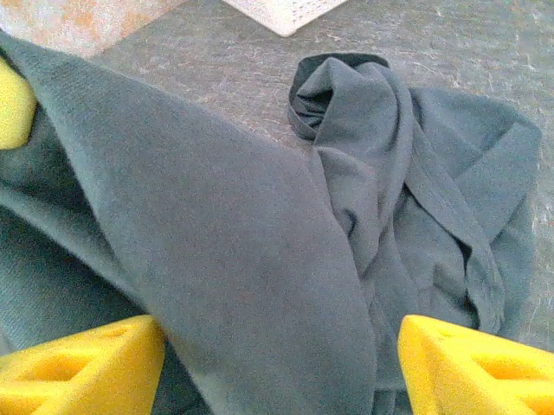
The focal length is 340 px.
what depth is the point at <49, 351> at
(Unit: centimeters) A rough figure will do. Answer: 7 cm
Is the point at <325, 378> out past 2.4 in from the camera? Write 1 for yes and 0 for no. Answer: 1
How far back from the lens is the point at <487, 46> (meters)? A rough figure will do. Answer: 0.39 m
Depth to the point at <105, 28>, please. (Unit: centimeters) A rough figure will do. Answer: 59 cm
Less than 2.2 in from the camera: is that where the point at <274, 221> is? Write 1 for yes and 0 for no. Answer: 0
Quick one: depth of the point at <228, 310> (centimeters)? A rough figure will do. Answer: 9 cm
